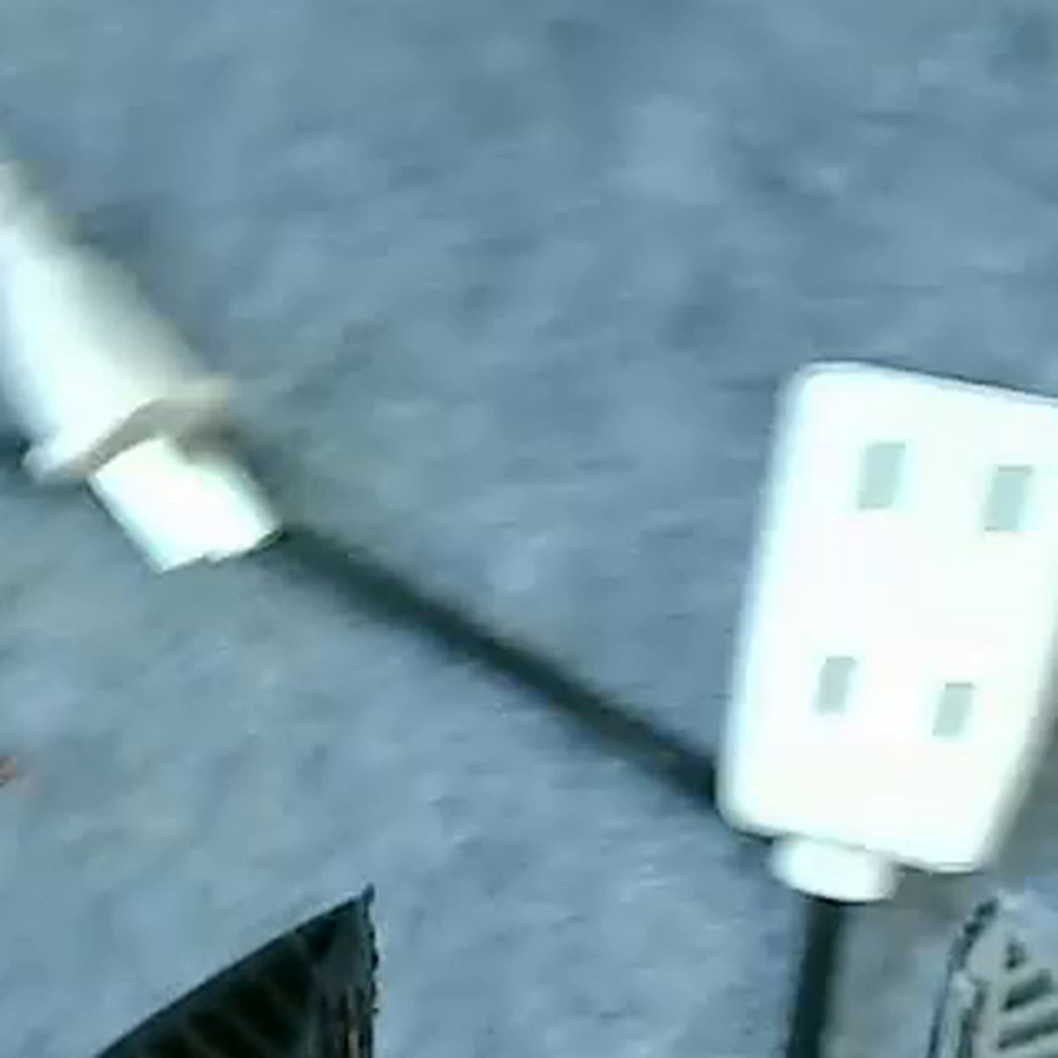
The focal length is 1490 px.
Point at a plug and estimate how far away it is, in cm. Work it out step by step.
Position in the image: (940, 509)
Opposite edges: (868, 901), (962, 382)
Size in the image = √((962 − 868)² + (901 − 382)²) = 527 px
Actual size ≈ 5.7 cm
Depth = focal length × actual size ÷ size in the image = 1490 × 5.7 ÷ 527 = 16.1 cm
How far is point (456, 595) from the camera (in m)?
0.175
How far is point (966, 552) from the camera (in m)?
0.149
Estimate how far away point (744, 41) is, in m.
0.149
